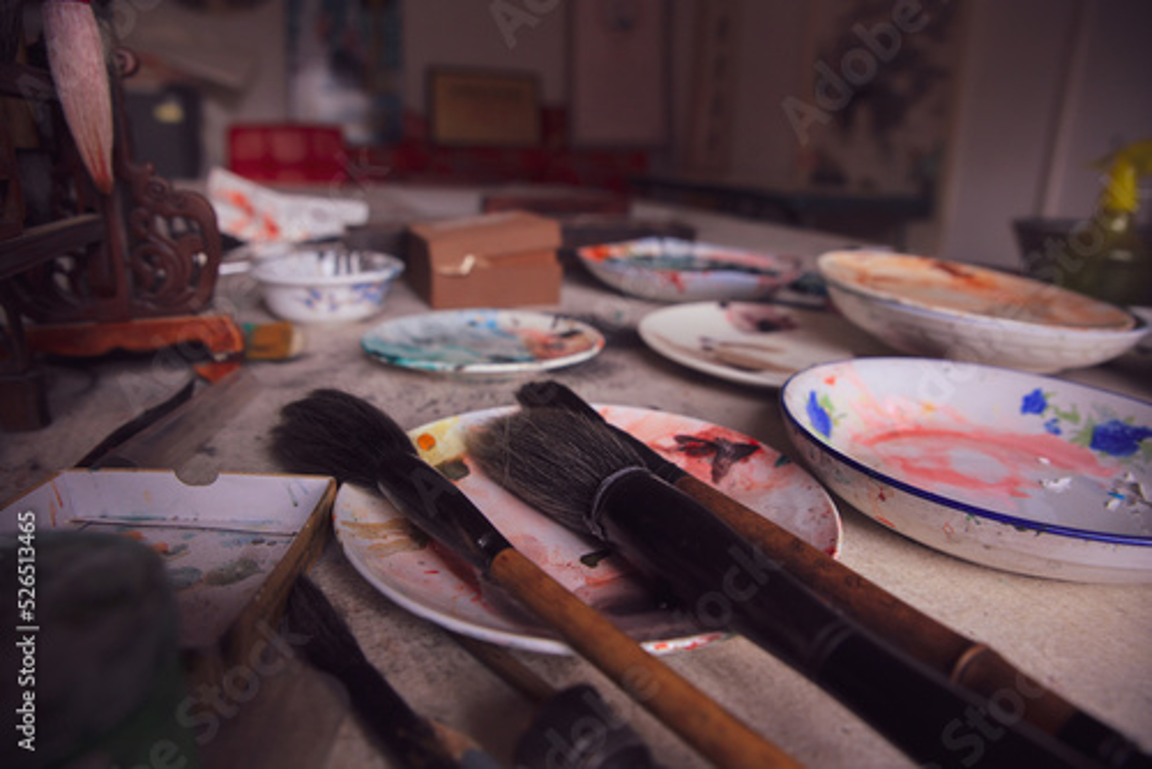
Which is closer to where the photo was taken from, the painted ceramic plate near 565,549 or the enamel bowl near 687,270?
painted ceramic plate

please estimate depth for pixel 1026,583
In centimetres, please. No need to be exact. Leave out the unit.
37

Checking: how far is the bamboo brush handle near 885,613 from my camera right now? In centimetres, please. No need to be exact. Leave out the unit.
30

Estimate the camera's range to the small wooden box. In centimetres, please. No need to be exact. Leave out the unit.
71

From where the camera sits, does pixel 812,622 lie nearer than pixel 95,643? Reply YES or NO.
NO

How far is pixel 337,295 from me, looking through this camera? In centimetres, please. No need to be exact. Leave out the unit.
66

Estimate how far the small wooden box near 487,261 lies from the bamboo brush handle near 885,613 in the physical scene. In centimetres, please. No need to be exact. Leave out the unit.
48

